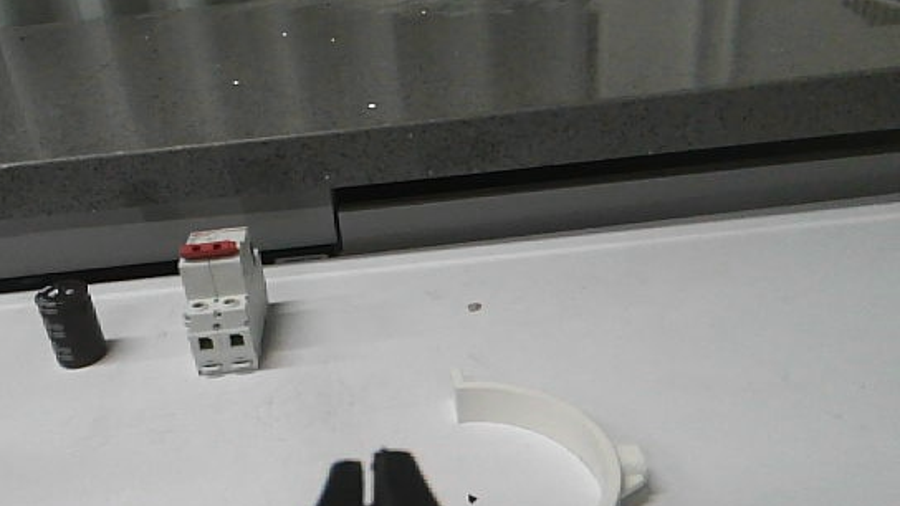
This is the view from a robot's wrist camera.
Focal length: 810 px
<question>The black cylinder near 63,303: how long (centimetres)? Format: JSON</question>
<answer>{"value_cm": 5.2}</answer>
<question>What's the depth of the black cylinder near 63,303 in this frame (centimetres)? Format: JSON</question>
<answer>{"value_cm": 47.5}</answer>
